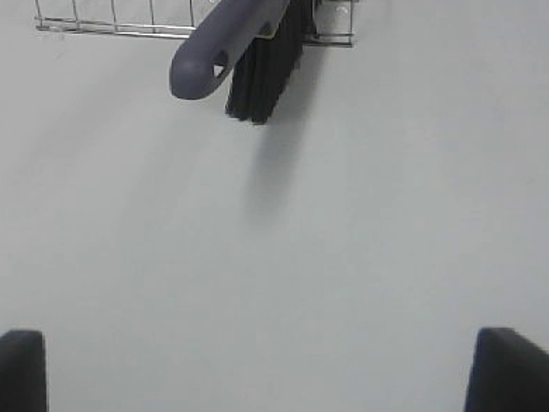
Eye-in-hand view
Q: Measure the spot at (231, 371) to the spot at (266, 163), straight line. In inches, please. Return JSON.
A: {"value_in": 7.0}
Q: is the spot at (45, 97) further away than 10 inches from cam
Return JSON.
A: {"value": true}
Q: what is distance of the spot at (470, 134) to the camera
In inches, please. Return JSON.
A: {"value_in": 22.0}
